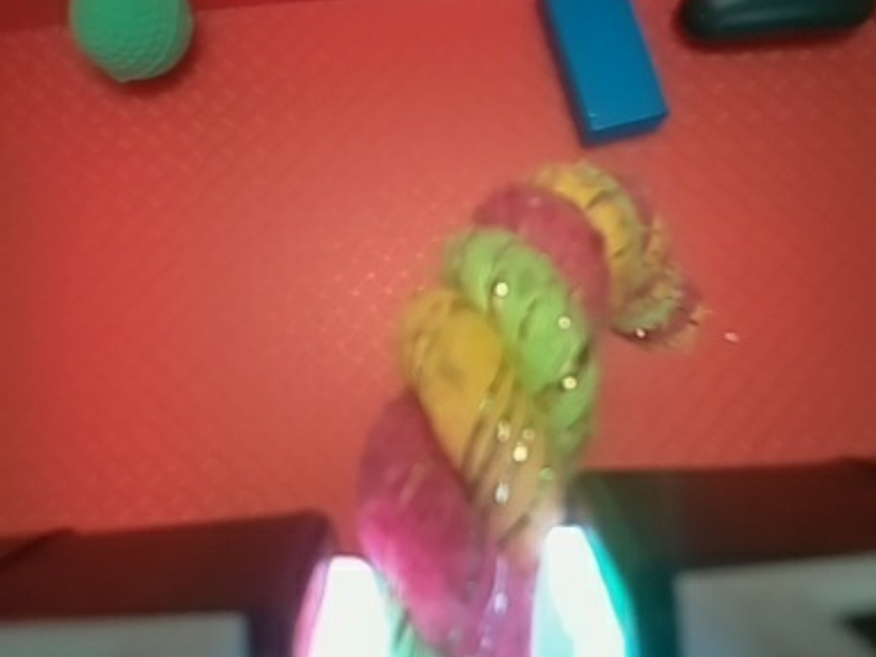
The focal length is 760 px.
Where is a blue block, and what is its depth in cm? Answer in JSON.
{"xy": [596, 35], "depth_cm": 26.5}
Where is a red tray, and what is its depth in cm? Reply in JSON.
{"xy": [119, 297], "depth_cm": 26.7}
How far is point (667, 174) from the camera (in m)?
0.272
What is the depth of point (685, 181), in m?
0.272
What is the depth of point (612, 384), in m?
0.263
